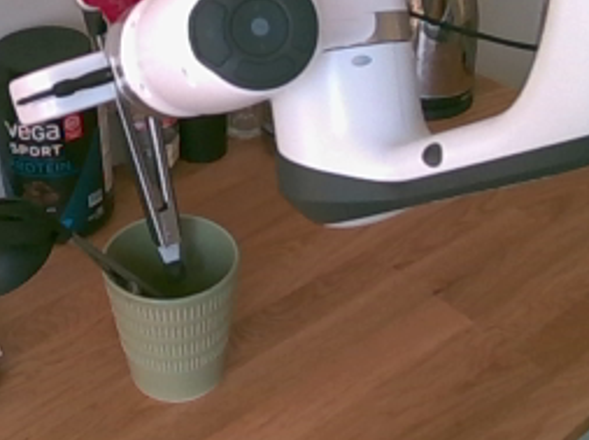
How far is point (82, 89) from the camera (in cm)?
63.3
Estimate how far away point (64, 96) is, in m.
0.629
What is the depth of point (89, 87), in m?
0.633
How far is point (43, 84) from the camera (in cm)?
64.2
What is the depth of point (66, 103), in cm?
64.3
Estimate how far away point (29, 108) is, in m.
0.663
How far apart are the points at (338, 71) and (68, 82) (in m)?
0.187
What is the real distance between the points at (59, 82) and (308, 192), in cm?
18.5
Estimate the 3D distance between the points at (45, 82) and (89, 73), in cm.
3.3
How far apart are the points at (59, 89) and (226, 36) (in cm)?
16.9
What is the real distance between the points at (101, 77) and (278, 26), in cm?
17.3
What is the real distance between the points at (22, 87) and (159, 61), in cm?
16.7
